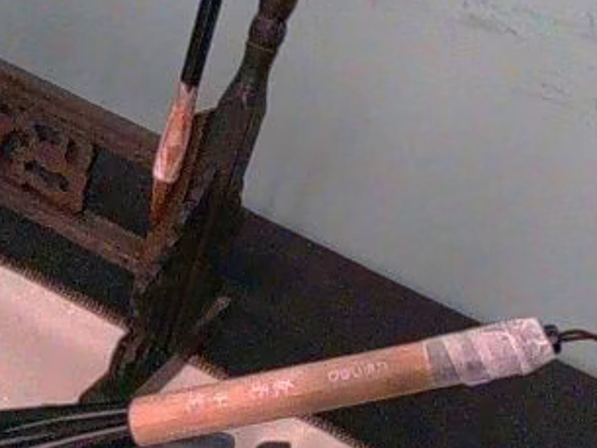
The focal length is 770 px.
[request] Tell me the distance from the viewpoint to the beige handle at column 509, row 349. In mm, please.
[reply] 202
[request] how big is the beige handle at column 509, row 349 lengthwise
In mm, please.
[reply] 113
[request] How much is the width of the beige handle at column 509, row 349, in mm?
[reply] 13
